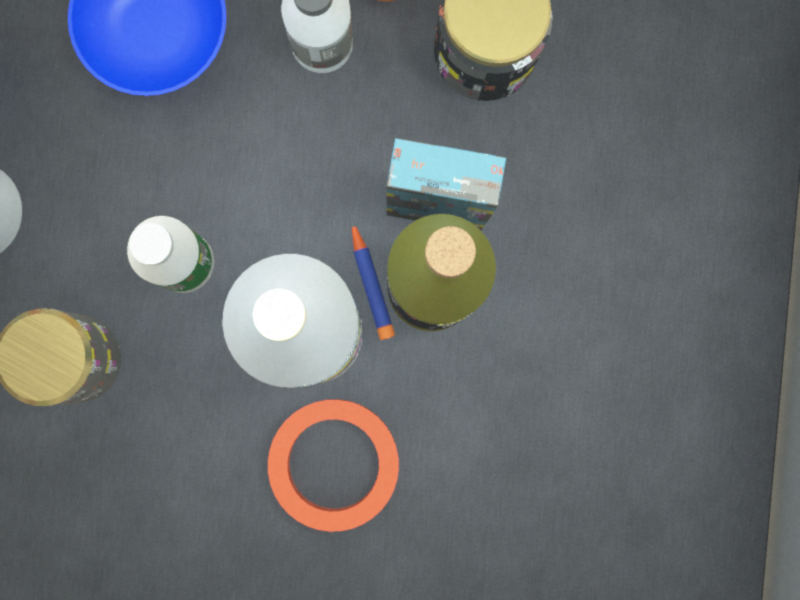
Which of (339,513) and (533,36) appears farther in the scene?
(339,513)

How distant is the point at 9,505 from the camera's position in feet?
3.318

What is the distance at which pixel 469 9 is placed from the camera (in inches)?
36.19

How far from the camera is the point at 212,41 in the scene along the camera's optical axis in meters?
1.017

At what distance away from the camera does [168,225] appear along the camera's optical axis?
2.987ft

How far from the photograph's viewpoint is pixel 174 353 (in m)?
1.021

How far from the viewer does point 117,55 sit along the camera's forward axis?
40.52 inches

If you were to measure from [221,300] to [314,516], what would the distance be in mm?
199

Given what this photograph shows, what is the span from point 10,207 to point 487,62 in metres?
0.410

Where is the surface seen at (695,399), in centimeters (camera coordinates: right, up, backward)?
(25.1, -8.5, -102.4)

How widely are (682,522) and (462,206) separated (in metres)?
0.342

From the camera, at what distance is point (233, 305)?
77.7 cm

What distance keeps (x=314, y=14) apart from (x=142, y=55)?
200 mm

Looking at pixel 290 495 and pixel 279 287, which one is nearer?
pixel 279 287

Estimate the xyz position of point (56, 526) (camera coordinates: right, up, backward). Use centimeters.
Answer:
(-28.9, -19.0, -101.1)

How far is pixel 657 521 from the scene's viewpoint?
101.7 cm

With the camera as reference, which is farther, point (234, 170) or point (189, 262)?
point (234, 170)

